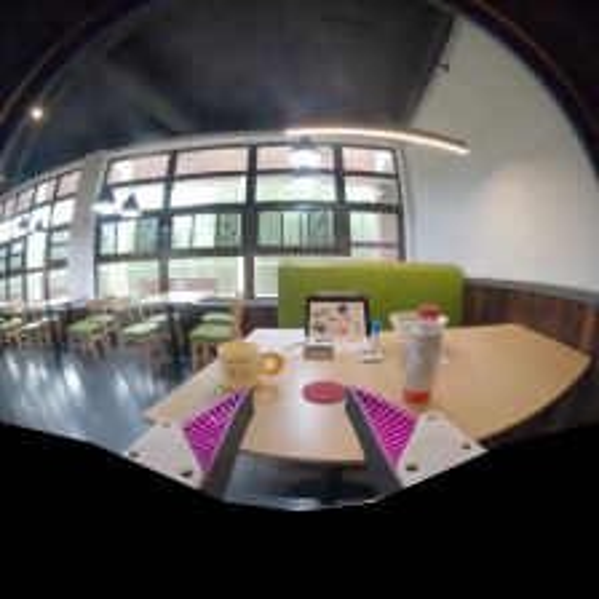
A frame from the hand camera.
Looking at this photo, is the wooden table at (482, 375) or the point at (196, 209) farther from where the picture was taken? It's the point at (196, 209).
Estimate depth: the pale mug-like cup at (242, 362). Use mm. Close to 450 mm.
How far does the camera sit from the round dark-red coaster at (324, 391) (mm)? 452 mm or so.
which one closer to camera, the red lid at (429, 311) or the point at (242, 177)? The red lid at (429, 311), I think.
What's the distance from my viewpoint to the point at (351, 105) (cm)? 223.4 cm or so.
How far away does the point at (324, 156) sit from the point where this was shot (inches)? Estimated at 122.3 in.
